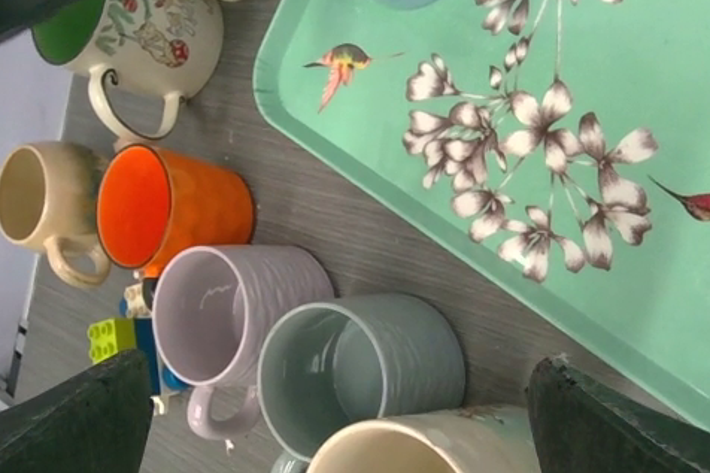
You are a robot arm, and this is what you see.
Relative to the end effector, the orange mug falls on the left.
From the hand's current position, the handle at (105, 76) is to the left.
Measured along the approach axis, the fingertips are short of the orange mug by twenty-four centimetres.
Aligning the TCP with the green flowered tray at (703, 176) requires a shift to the right.
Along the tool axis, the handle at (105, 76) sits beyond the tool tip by thirty-four centimetres.
